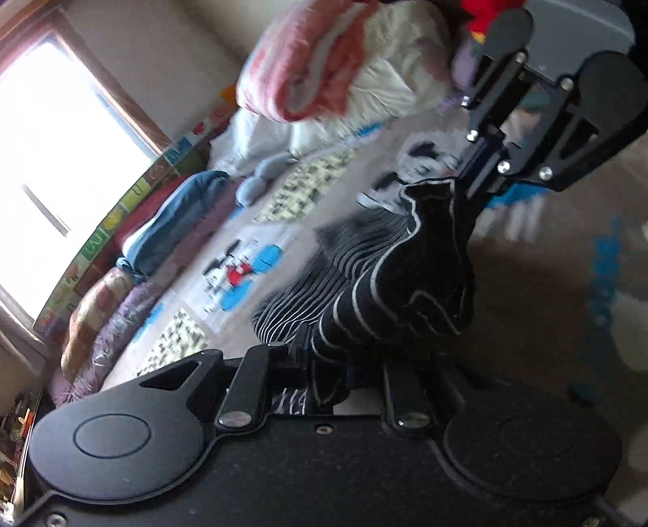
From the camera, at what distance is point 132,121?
4.125 ft

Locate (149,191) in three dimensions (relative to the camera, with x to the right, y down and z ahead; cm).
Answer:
(-91.0, -35.3, 133.3)

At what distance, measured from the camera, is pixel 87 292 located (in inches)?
41.95

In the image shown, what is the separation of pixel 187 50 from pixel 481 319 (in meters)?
1.978

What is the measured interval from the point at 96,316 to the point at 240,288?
82.9cm

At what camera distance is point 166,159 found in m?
1.371

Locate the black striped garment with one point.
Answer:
(405, 276)

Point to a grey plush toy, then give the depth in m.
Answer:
(259, 182), 1.010 m

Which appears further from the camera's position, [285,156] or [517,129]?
[285,156]

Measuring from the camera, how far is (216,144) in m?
1.406

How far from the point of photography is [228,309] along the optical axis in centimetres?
59.5

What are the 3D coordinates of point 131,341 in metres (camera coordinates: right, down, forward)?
(-0.715, 0.295, 0.912)

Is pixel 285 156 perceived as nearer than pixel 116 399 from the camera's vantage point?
No

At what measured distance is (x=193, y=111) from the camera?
1.452 m

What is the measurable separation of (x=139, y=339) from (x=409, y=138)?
0.999 m

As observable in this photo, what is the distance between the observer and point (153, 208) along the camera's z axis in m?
1.236

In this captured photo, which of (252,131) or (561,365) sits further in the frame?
(252,131)

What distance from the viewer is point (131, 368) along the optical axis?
0.747m

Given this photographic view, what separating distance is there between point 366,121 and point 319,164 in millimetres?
185

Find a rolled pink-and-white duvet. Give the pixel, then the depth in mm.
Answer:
(324,73), 785 mm
